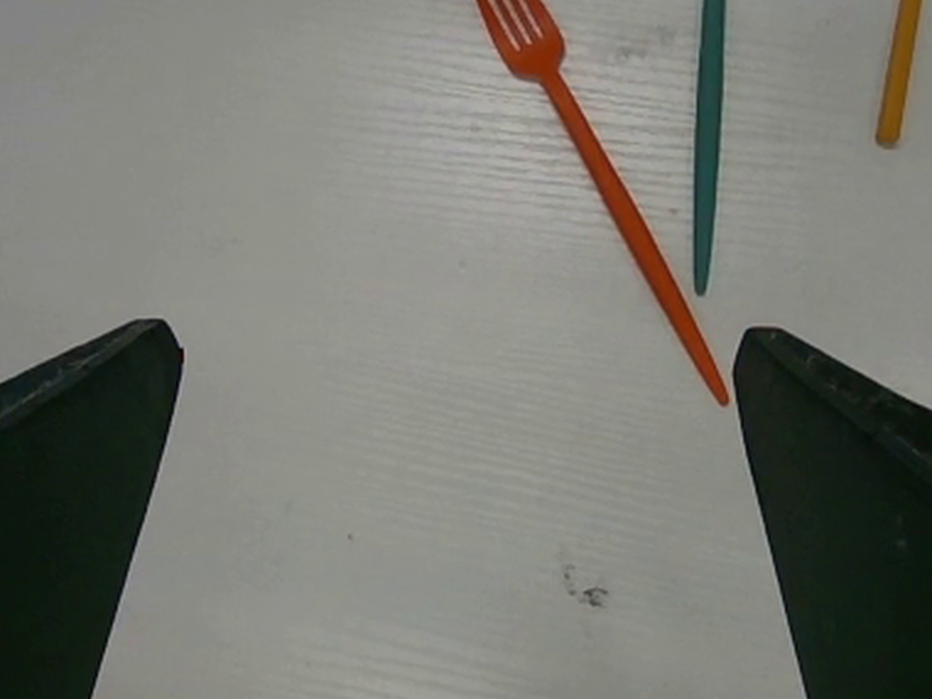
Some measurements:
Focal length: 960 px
Input: Is the left half of the image free of the teal fork @ column 710, row 50? Answer in JSON.
Output: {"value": "yes"}
Input: Would tapping the orange fork @ column 607, row 185 from the left move it closer to the middle of the image? Answer in JSON.
Output: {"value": "no"}
Input: Suppose a sheet of paper hides the photo's left half. Would most of the teal fork @ column 710, row 50 be hidden? Answer in JSON.
Output: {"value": "no"}
Input: If a loop walks image rows from top to bottom, which of the orange fork @ column 607, row 185 or the teal fork @ column 710, row 50 does it hit last? Answer in JSON.
Output: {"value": "the orange fork"}
Input: Would the test x > width / 2 evaluate to true for the orange fork @ column 607, row 185? Answer in JSON.
Output: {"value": "yes"}
